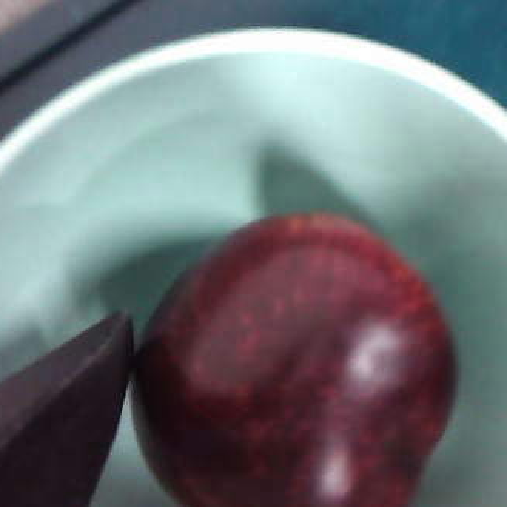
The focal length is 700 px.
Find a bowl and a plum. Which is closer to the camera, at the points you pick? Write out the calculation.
Bowl: pixel (489, 190), depth ≈ 13.9 cm
Plum: pixel (293, 369), depth ≈ 10.9 cm
Depths: 10.9 < 13.9
Answer: plum
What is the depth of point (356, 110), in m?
0.147
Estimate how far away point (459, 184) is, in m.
0.145
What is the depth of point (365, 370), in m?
0.110
